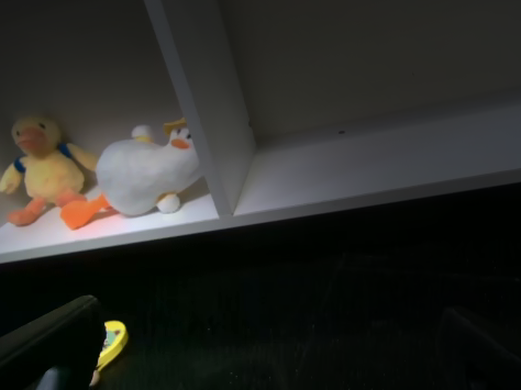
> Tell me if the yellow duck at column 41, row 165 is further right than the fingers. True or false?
False
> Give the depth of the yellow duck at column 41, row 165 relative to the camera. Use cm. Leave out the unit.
43.0
